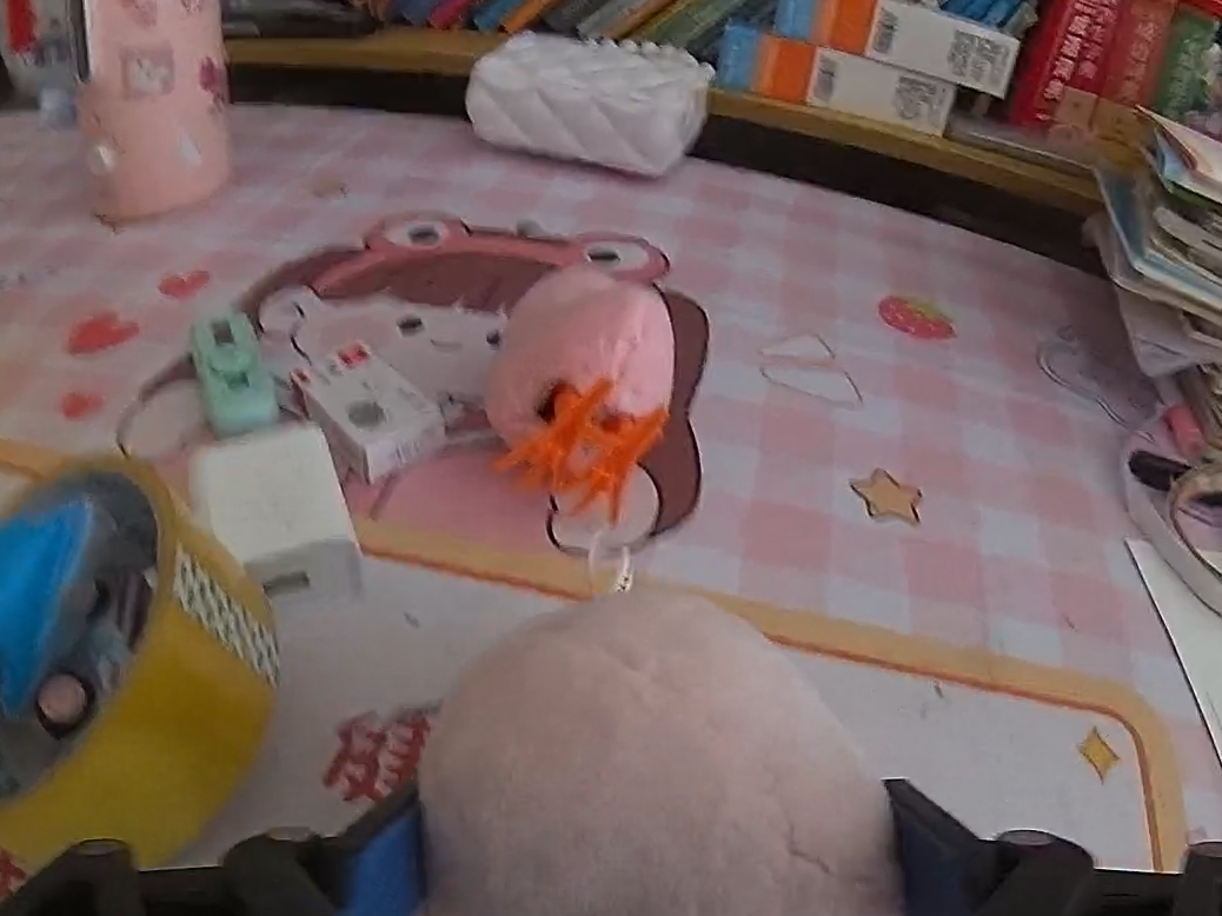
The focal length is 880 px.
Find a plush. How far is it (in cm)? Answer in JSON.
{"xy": [663, 841], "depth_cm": 11.4}
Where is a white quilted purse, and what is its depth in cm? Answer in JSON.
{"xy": [624, 107], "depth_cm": 41.7}
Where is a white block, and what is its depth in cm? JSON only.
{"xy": [264, 490], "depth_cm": 22.4}
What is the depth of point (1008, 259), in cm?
46.3
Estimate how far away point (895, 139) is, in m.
0.478
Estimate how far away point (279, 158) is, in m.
0.442
